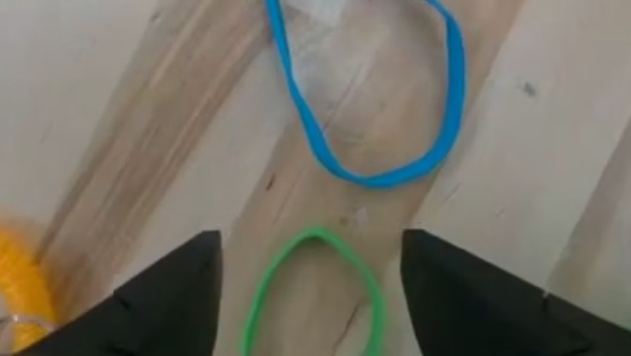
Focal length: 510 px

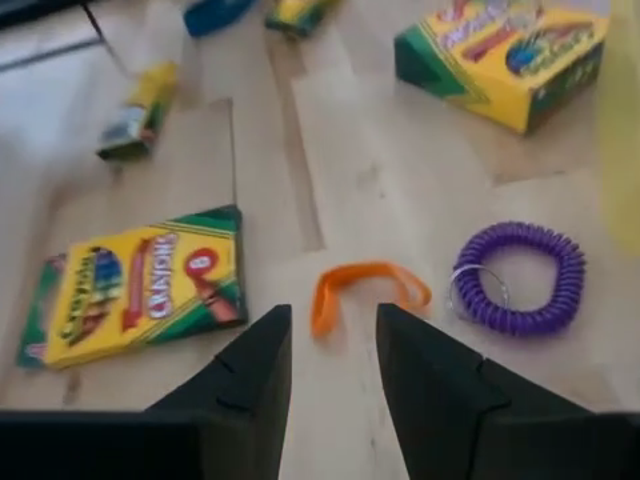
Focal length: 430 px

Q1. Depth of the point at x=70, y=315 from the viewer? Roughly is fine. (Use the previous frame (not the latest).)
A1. Around 13 centimetres.

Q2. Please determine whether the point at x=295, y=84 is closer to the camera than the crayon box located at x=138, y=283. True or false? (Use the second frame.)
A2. False.

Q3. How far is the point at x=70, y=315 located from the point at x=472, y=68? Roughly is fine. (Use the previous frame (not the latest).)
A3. They're about 13 centimetres apart.

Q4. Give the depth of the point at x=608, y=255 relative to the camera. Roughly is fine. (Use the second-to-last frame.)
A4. Looks like 16 centimetres.

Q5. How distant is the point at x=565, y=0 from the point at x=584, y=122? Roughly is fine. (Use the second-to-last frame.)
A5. Approximately 3 centimetres.

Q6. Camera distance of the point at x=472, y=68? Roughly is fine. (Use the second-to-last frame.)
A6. Around 14 centimetres.

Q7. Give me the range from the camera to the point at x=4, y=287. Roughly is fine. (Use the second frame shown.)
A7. I'd say 24 centimetres.

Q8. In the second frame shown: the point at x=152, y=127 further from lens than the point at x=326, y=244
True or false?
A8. True.

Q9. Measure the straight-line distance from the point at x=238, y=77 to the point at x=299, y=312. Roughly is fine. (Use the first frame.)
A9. About 7 centimetres.

